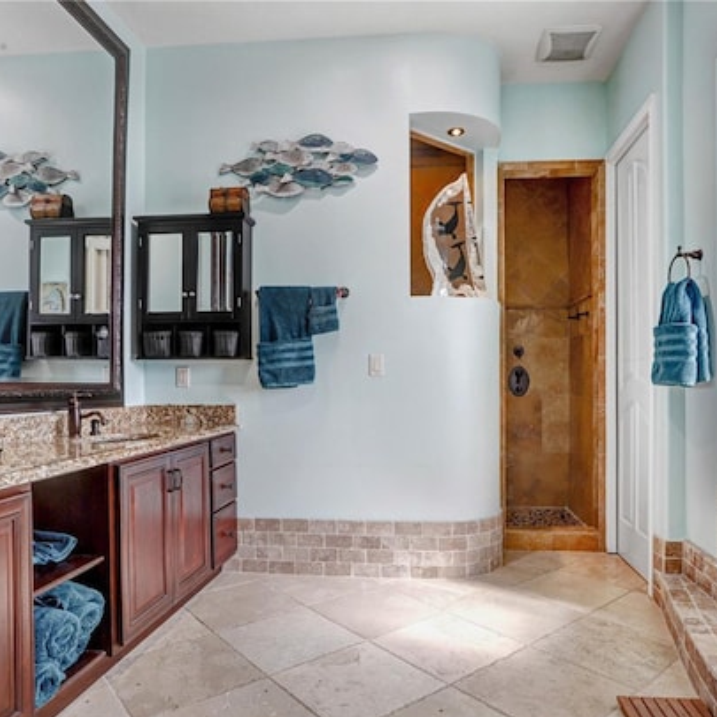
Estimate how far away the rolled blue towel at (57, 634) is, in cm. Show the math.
Opposite edges: (61, 609), (61, 670)
Real size ≈ 20.5 cm
Apparent size = 670 - 609 = 61 px
Focal length ≈ 530 px
Depth = focal length · real size / apparent size = 530 · 20.5 / 61 = 178.1 cm
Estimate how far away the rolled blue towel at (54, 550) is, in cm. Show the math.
Opposite edges: (32, 544), (77, 544)
Real size ≈ 16.2 cm
Apparent size = 77 - 32 = 45 px
Depth = focal length · real size / apparent size = 530 · 16.2 / 45 = 190.8 cm
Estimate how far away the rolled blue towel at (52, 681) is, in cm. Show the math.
Opposite edges: (43, 660), (42, 707)
Real size ≈ 15.2 cm
Apparent size = √((43 - 42)² + (707 - 660)²) = 47 px
Depth = focal length · real size / apparent size = 530 · 15.2 / 47 = 171.4 cm
